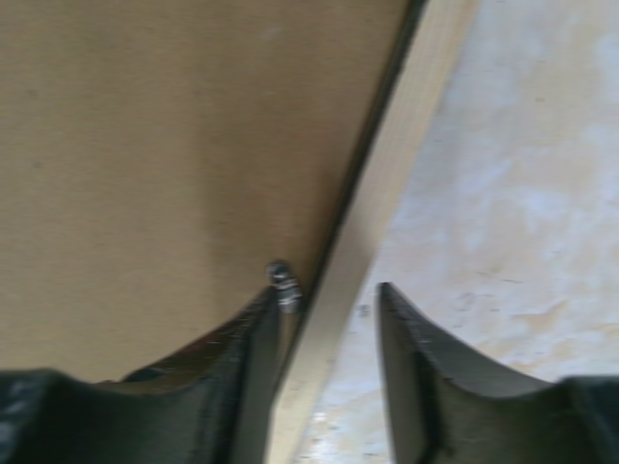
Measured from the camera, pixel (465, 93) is fifteen centimetres away.
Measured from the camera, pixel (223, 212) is fourteen centimetres away.
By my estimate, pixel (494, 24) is fourteen centimetres from the camera.
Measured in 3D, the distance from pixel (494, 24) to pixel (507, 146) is four centimetres.
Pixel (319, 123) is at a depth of fourteen centimetres.
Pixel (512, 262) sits seventeen centimetres from the camera.
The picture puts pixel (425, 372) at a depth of seven centimetres.
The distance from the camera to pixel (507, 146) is fifteen centimetres.
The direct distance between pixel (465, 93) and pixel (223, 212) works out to nine centimetres.
